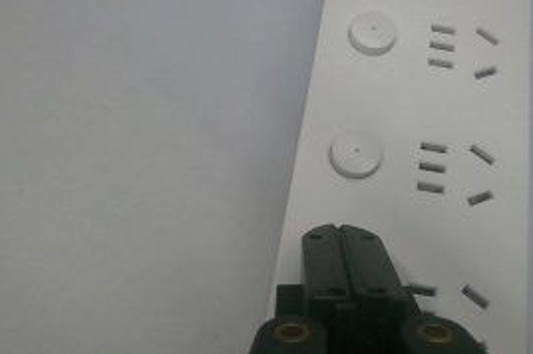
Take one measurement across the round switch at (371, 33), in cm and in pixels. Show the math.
Physical span ≈ 1.4 cm
Endpoints: (349, 33), (394, 33)
Span in pixels = 394 − 349 = 45 px
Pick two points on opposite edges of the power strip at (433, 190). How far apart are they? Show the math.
Physical span ≈ 6.6 cm
Endpoints: (292, 189), (528, 191)
Span in pixels = √((528 − 292)² + (191 − 189)²) = 236 px
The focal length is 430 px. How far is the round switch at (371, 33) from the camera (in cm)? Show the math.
Distance = focal length × physical span / span in pixels = 430 × 1.4 / 45 = 13.4 cm
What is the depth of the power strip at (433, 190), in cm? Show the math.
Distance = focal length × physical span / span in pixels = 430 × 6.6 / 236 = 12.0 cm
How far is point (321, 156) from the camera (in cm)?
12.1
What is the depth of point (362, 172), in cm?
11.8
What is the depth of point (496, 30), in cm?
13.5
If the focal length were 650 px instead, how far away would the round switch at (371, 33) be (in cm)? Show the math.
Distance = focal length × physical span / span in pixels = 650 × 1.4 / 45 = 20.2 cm
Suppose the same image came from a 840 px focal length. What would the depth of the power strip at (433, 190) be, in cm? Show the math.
Distance = focal length × physical span / span in pixels = 840 × 6.6 / 236 = 23.5 cm
